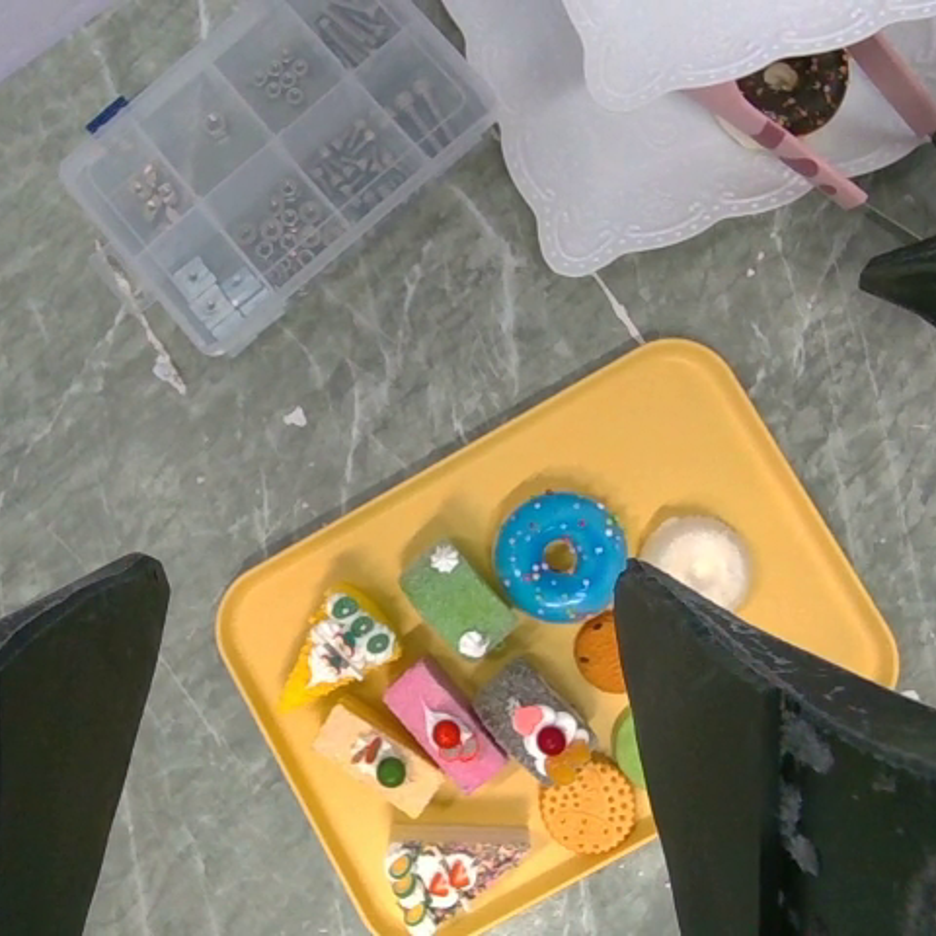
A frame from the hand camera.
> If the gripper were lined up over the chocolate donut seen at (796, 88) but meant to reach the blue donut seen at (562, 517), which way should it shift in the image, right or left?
Left.
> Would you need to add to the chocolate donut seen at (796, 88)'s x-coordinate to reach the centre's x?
No.
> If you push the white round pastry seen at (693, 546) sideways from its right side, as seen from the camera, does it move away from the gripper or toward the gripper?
Toward the gripper.
